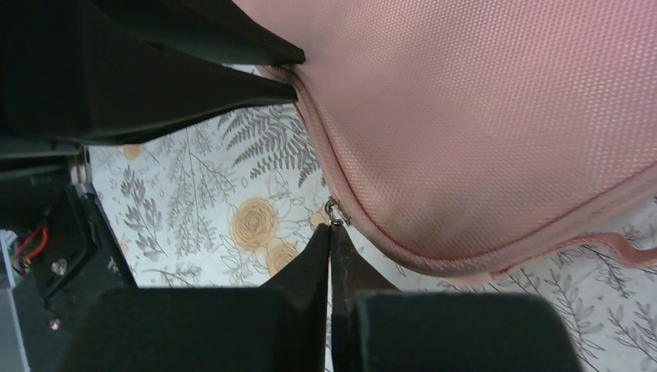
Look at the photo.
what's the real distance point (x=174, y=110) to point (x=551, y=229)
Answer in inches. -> 4.3 inches
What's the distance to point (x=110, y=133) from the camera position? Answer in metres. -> 0.065 metres
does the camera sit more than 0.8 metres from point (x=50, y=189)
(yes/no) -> no
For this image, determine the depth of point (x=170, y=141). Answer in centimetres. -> 31.2 centimetres
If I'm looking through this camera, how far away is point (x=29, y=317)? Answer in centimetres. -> 31.3 centimetres
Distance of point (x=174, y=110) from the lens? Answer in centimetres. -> 8.7 centimetres
